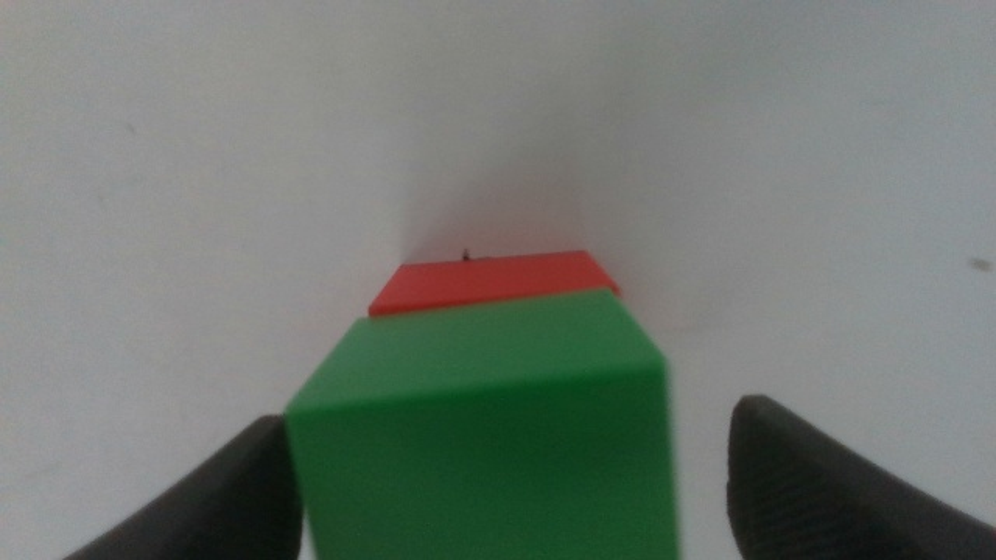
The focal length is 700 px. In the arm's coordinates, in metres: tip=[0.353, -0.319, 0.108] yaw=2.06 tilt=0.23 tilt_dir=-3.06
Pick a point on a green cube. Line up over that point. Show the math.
Green cube: pixel (478, 430)
Where the gripper would land: (520, 464)
Gap right in the picture ≈ -0.008 m
Gap up in the picture ≈ 0.011 m
Picture right, in the arm's axes = (cos(yaw), sin(yaw)) = (cos(2.06), sin(2.06)) = (-0.470, 0.883)
Picture up, in the arm's axes = (-sin(yaw), cos(yaw)) = (-0.883, -0.470)
Move = gap right * picture right + gap up * picture up = -0.008 * (-0.470, 0.883) + 0.011 * (-0.883, -0.470) = (-0.006, -0.012) m
New position = tip + move = (0.353, -0.319) + (-0.006, -0.012) = (0.347, -0.331) m
Length of the move = sqrt((-0.006)^2 + (-0.012)^2) = 0.013 m
Lined up before the move (within 0.02 m)? 0.013 < 0.02, so yes
